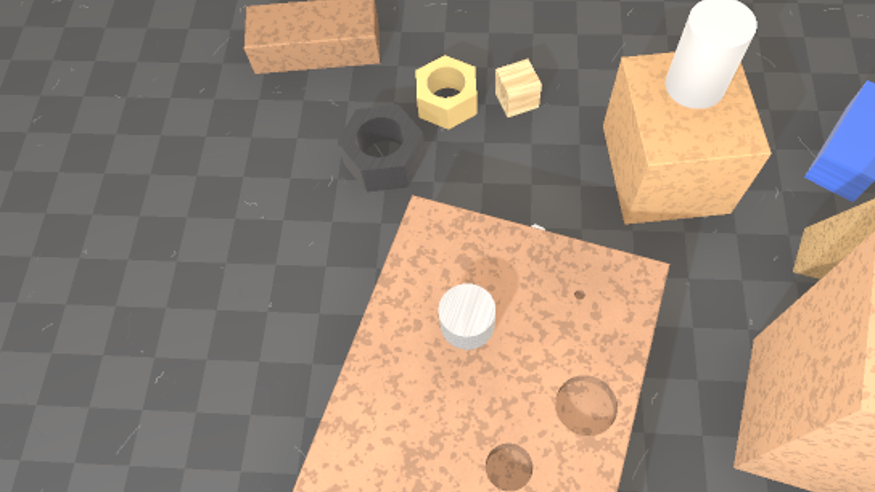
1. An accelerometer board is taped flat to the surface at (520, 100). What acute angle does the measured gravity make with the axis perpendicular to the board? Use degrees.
Around 89 deg
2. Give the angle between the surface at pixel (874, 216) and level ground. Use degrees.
Around 90 deg
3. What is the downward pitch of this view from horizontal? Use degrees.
Around 63 deg
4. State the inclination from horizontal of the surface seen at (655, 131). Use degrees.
Around 0 deg
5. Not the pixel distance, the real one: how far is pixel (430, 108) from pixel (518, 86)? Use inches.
Around 2 in
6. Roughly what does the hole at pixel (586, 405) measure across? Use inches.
Around 1 in
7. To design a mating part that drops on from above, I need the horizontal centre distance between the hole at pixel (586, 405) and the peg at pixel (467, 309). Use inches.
Around 2 in
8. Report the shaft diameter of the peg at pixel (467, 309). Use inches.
Around 1 in
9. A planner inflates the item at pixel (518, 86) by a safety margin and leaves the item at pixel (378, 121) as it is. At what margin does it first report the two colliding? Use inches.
Around 2 in
